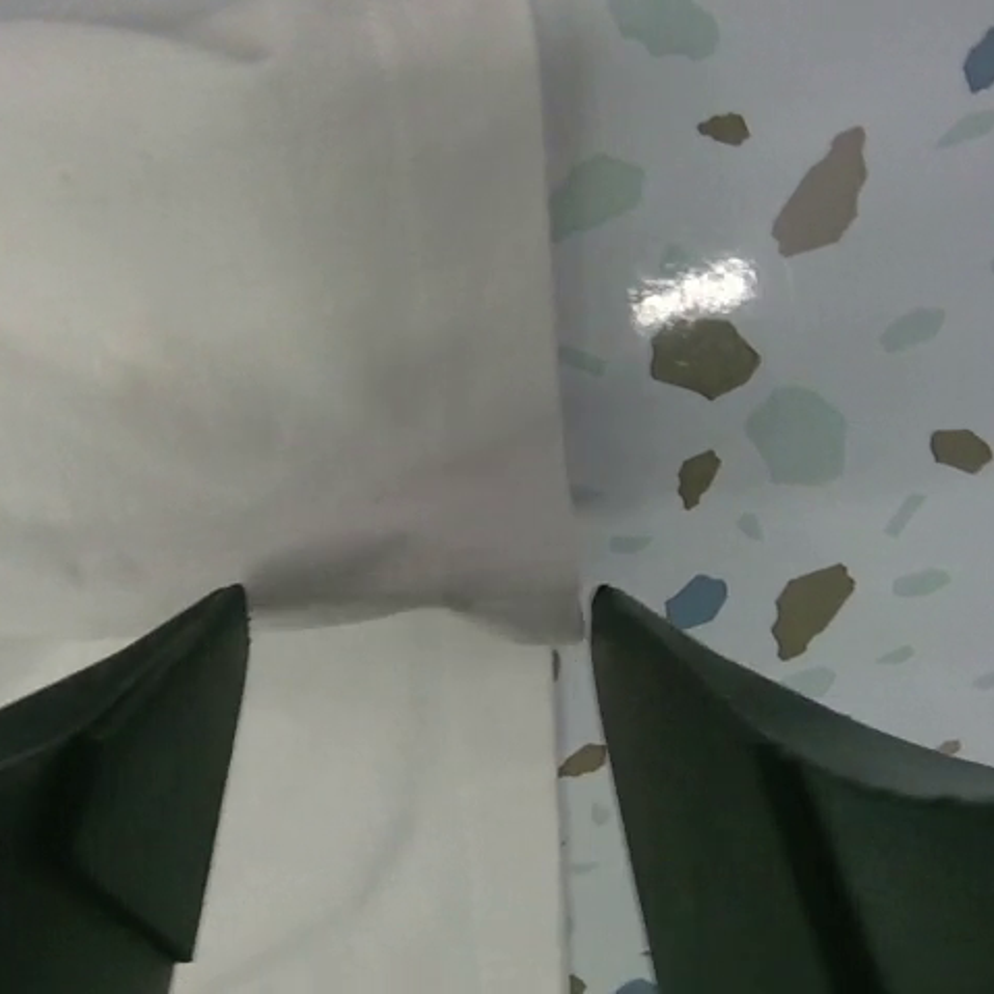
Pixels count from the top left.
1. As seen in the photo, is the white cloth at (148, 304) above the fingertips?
yes
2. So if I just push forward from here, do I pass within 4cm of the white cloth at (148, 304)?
no
